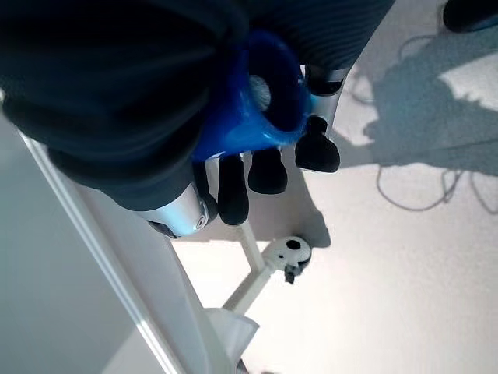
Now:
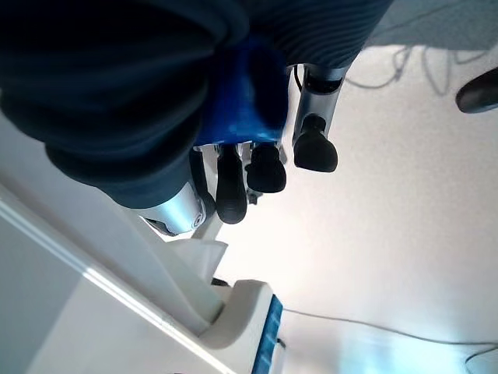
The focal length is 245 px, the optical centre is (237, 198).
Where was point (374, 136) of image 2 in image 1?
[427, 242]
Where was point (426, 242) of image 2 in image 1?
[487, 370]
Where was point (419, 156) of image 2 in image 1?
[478, 271]
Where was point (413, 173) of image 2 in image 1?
[472, 288]
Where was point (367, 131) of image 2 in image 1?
[419, 236]
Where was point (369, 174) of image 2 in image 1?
[421, 280]
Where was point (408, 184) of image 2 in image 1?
[466, 299]
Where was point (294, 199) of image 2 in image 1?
[336, 288]
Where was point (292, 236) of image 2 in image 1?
[331, 328]
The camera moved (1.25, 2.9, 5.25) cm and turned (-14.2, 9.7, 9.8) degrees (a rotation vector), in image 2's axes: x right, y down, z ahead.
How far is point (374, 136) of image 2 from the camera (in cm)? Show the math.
Same point in image 1: (427, 242)
Lens distortion: small
Corrected for the turn = (427, 242) rotated by (14.2, -9.7, -9.8) degrees = (367, 153)
Disparity in y = 153 - 136 = 17 px
Pixels from centre = 153 - 198 = -45 px
Depth = (focal length * move down - pixels from centre * move ahead) / disparity = (245 * 2.9 - (-45) * 5.25) / 17 = (710.5 - (-236.25)) / 17 = 946.75 / 17 = 55.7 cm
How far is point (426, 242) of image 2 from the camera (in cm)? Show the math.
Same point in image 1: (487, 370)
Lens distortion: too large to triangulate
Estimated depth ~ 69.0 cm
